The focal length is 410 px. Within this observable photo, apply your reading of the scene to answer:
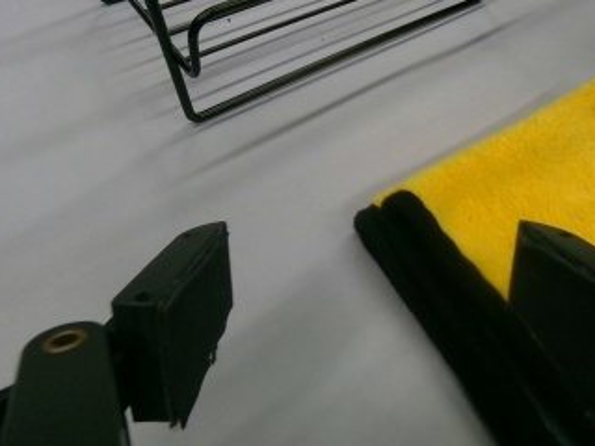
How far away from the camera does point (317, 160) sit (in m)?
0.178

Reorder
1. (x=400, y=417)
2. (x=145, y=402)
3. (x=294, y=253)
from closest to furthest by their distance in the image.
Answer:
1. (x=145, y=402)
2. (x=400, y=417)
3. (x=294, y=253)

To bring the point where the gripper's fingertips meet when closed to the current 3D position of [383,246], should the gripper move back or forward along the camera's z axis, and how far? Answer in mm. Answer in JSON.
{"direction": "forward", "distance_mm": 37}

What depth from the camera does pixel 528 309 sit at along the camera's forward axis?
0.295 feet

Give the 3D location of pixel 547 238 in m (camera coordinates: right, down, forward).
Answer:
(0.056, 0.004, 0.086)

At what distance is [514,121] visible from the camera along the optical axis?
0.192 meters

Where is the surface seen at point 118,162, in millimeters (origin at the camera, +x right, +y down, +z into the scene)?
(-75, -25, 176)

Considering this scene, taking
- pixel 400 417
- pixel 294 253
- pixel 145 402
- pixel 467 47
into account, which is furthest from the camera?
pixel 467 47

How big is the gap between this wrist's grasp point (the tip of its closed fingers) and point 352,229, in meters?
0.048

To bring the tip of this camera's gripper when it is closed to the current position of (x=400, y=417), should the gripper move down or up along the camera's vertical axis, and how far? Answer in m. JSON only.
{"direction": "down", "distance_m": 0.054}

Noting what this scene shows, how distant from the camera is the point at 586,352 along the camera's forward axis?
73 mm

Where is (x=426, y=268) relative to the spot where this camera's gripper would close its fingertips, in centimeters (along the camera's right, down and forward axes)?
(2.7, 0.9, 2.8)

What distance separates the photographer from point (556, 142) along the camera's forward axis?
167mm

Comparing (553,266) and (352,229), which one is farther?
(352,229)

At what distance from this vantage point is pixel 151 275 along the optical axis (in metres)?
0.074

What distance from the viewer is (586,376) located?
74 mm

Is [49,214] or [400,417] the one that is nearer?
[400,417]

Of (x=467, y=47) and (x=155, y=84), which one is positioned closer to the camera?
(x=155, y=84)

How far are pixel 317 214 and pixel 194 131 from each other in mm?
69

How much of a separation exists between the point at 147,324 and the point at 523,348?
4.25 inches

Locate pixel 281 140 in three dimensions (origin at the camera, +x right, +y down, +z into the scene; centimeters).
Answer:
(-0.7, -3.7, 18.3)

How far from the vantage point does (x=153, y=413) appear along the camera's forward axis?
0.068m

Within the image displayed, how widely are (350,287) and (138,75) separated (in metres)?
0.147

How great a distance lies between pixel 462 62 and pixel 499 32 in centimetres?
4.1

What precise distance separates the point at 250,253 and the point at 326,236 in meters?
0.030

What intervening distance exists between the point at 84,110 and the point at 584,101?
230mm

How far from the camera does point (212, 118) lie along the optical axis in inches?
7.46
